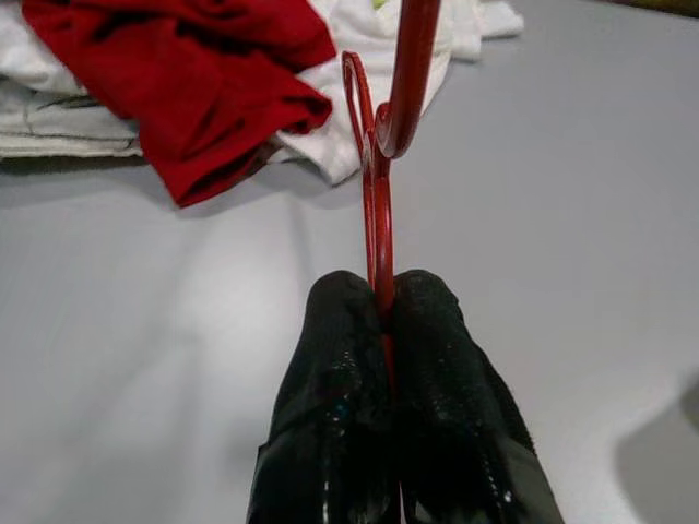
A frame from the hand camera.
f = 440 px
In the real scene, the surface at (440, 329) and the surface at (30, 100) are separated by 30.2 cm, point to point.
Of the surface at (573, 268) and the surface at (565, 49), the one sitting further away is the surface at (565, 49).
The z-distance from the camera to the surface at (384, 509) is 6.0 cm.
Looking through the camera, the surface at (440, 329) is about 7.2 cm away.
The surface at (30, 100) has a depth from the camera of 26.7 cm.
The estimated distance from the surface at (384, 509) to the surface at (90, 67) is 27.1 cm.
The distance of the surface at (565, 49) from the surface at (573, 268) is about 28.9 cm.
